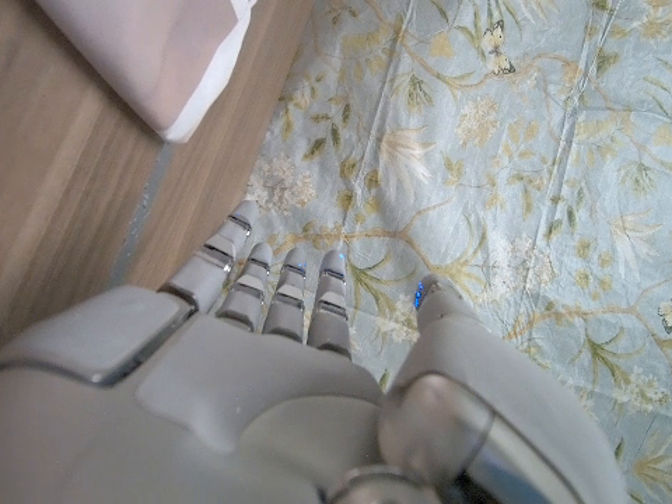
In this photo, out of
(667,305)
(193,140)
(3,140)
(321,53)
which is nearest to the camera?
(3,140)

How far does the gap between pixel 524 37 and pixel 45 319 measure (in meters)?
0.730

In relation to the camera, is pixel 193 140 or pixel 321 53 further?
pixel 321 53

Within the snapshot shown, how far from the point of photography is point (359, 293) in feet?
1.647

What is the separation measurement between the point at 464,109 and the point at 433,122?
0.061 metres

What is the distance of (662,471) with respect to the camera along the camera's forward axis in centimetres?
56.3

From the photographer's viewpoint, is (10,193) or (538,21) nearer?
(10,193)

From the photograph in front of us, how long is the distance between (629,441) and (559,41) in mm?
644

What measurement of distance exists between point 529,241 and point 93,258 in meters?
0.603

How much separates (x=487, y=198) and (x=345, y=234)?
24.7cm

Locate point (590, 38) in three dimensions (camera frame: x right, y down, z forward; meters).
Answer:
(0.441, -0.344, 0.595)

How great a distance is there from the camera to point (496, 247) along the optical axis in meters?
0.540

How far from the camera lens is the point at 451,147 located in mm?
534

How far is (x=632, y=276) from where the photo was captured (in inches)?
22.79

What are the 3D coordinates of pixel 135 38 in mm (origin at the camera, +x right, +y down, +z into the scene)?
(-92, -90, 138)

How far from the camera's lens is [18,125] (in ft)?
0.367

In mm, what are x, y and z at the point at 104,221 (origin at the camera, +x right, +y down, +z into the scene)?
(-139, -17, 177)

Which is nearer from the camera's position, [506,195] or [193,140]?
[193,140]

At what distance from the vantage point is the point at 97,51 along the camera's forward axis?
0.127 metres

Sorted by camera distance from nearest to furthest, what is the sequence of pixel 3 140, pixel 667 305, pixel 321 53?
pixel 3 140, pixel 321 53, pixel 667 305

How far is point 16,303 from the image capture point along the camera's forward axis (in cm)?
13.2

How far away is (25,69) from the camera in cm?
10.9

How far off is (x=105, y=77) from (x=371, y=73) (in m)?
0.454
